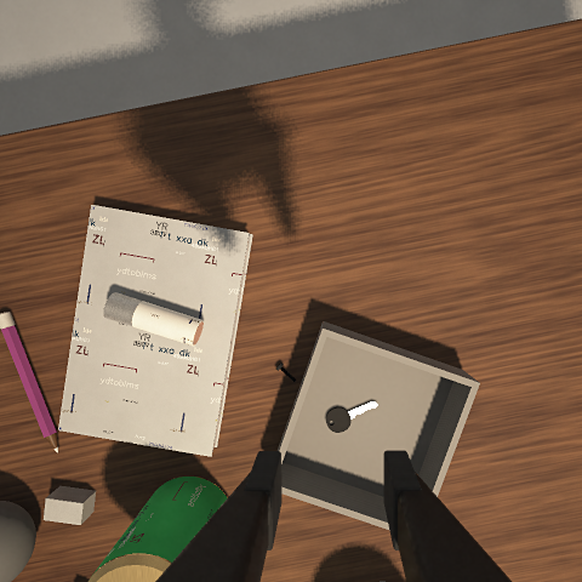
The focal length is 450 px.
For this frame, decide whether the end effector is aligned with the bolt at (285,371) to within 2.1 centimetres. Reply YES or NO.
NO
How far should the end effector advance along its axis to be level with the bolt at (285,371) (centimetres)? Answer in a sentence.
Counting only the direction the gripper points, the bolt at (285,371) is ahead of the jaw tips by 21.2 centimetres.
Sideways and up-down adjustment to point the claw at the can at (161,530) (centimetres)? Answer in a sentence.
The horizontal and vertical correction to target the can at (161,530) is 11.4 centimetres to the left and 10.6 centimetres down.
which direction should the robot hand go, and how much, to face the block at (69,505) straight on
Answer in centimetres. Answer in a sentence.
Lining the jaws up with the block at (69,505) requires a translation of 21.1 centimetres to the left and 12.3 centimetres down.
